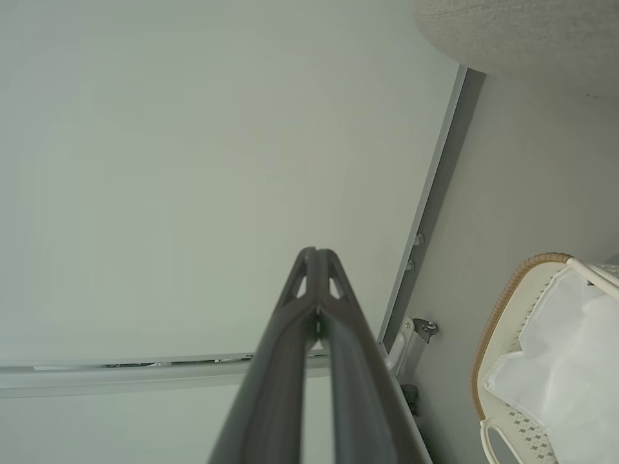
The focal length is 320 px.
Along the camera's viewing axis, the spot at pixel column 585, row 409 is 15.6 inches out.
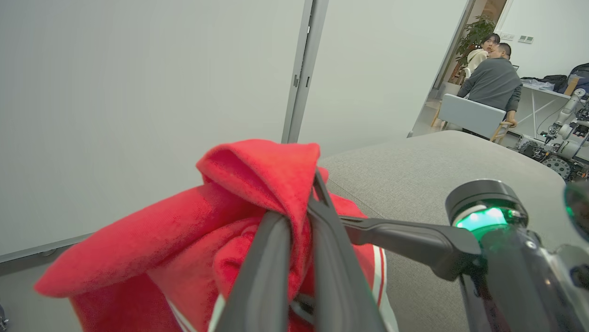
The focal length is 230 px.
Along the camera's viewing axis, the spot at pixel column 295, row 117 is 31.6 inches out.
